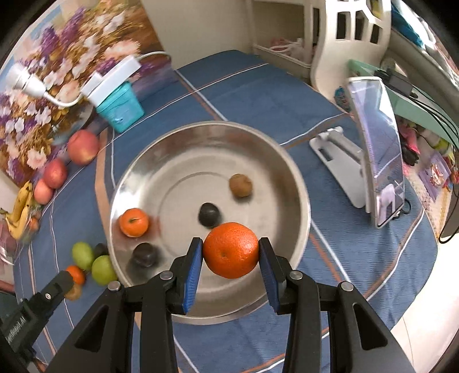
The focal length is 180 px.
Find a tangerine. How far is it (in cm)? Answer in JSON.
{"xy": [231, 250], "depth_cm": 10.6}
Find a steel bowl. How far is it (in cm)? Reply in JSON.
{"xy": [287, 172], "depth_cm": 17.6}
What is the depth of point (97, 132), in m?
0.332
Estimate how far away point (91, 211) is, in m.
0.236
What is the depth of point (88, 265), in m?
0.181
